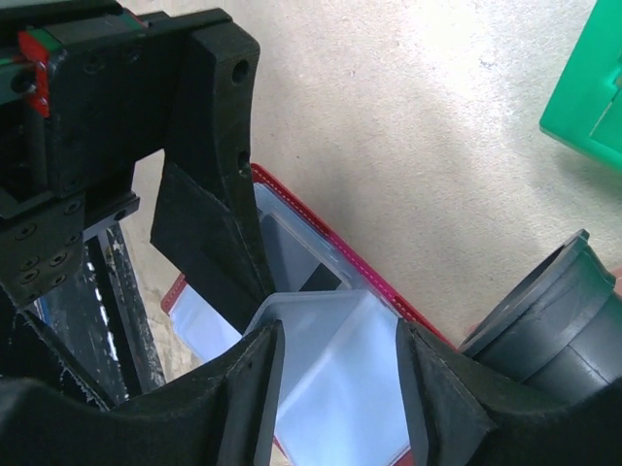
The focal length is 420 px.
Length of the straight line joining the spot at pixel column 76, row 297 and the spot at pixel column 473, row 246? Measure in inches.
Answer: ~10.8 in
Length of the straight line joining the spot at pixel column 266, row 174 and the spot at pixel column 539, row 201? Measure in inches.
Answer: ~4.7 in
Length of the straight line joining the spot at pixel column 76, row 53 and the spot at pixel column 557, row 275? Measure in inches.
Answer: ~5.1 in
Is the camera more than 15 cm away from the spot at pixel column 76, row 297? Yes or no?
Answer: yes
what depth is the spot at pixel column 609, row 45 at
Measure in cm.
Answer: ~9.9 cm
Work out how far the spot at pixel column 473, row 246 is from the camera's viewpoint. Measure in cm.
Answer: ~16.9 cm
